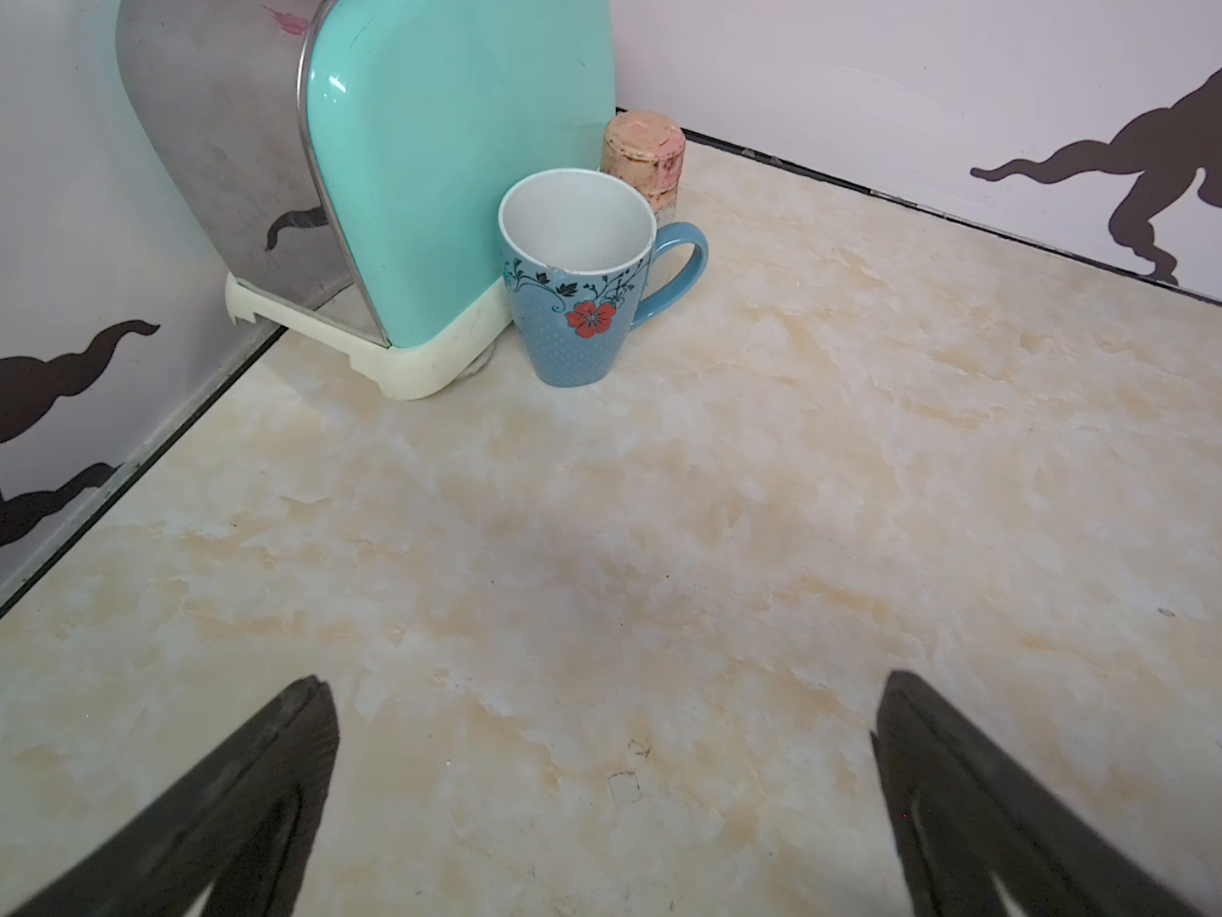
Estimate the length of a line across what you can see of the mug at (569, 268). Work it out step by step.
True span ≈ 9.4 cm
Edges: (516, 323), (642, 196)
Span in the image = √((642 − 516)² + (323 − 196)²) = 179 px
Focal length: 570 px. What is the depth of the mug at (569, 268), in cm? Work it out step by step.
Distance = focal length × true span ÷ span in the image = 570 × 9.4 ÷ 179 = 29.9 cm
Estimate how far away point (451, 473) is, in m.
0.324
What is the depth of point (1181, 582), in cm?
31.9
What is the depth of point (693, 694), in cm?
26.8
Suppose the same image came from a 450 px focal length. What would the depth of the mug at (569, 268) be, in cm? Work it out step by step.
Distance = focal length × true span ÷ span in the image = 450 × 9.4 ÷ 179 = 23.6 cm
